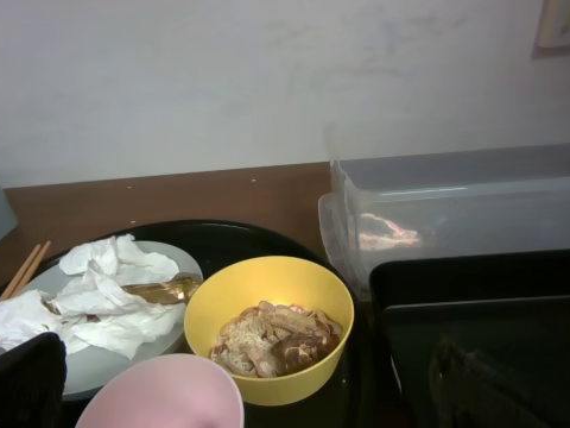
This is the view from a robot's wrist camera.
Q1. From the camera, how far is the golden utensil near (x=160, y=289) (inches)?
A1. 12.6 in

Q2. Is the golden utensil near (x=160, y=289) leftward or rightward of the gripper?
A2. left

